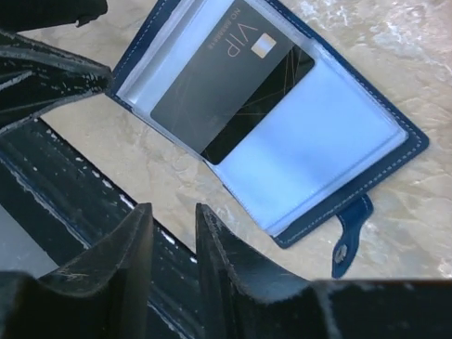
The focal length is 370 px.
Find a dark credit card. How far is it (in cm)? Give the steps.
Position in the image: (246, 66)
Endpoints: (182, 142), (277, 29)
Apparent span = √((277 − 182)² + (142 − 29)²) = 148 px
Physical span ≈ 8.4 cm
Distance = focal length × physical span / apparent span = 370 × 8.4 / 148 = 21.0 cm
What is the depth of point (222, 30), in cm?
19.2
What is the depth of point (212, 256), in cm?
9.2
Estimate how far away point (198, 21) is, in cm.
19.3
